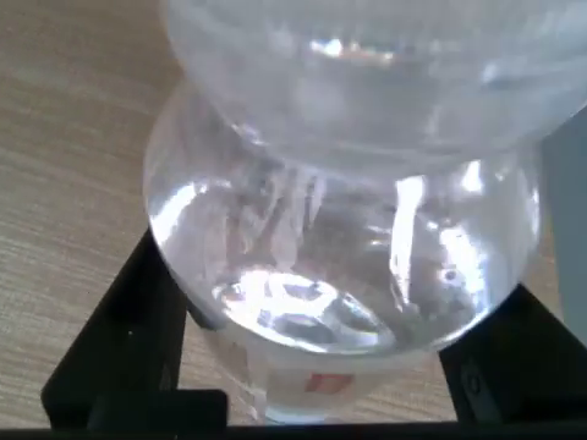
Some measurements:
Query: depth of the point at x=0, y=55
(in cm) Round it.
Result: The z-distance from the camera to the point at x=0, y=55 is 23 centimetres.
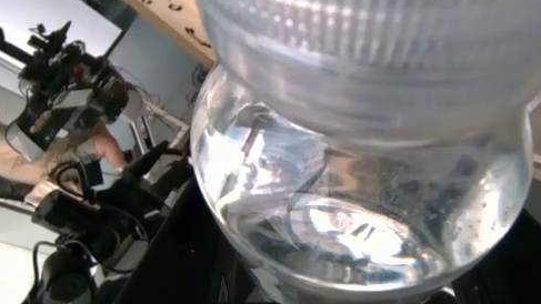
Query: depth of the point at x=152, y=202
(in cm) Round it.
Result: The z-distance from the camera to the point at x=152, y=202 is 54 centimetres.
